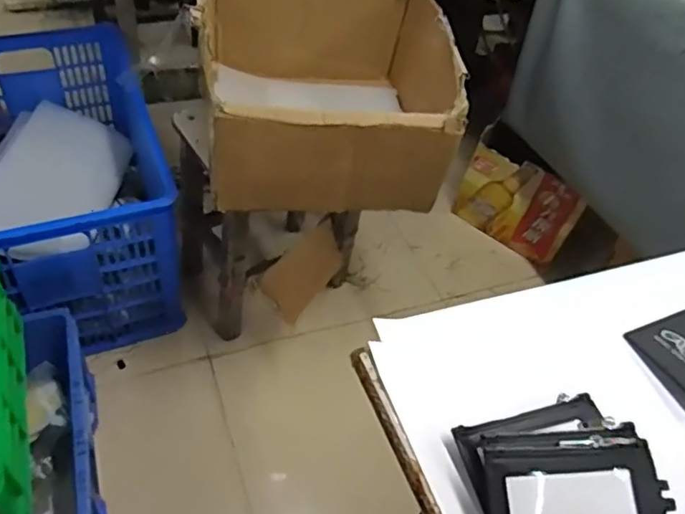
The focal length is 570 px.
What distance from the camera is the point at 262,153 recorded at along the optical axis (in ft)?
2.689

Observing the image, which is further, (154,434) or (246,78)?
(154,434)

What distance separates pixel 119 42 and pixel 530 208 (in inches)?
46.04

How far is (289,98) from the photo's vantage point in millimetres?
1174

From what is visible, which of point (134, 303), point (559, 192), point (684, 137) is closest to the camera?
point (684, 137)

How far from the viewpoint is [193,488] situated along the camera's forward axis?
4.312ft

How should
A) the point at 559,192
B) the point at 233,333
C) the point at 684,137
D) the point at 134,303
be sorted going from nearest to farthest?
the point at 684,137 < the point at 134,303 < the point at 233,333 < the point at 559,192

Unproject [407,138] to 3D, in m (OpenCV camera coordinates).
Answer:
(0.094, -0.177, 0.856)

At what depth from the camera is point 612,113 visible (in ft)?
4.024

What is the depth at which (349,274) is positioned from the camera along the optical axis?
152.2 centimetres

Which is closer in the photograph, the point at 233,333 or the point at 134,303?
the point at 134,303

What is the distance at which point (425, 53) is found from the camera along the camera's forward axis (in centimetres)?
105.1

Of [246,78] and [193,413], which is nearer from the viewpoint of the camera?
[246,78]

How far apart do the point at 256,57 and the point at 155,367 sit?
725 mm

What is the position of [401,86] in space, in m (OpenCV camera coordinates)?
(0.118, -0.353, 1.181)

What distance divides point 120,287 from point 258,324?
337 millimetres

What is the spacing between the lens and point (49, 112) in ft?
4.547

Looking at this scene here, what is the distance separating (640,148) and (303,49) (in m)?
0.710

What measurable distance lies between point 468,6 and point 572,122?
0.807m

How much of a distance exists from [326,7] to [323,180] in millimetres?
430

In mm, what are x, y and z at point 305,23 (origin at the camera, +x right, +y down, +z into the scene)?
(-78, -480, 1151)

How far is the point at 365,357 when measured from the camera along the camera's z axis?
44.3 cm

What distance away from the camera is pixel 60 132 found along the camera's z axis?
1.338 meters
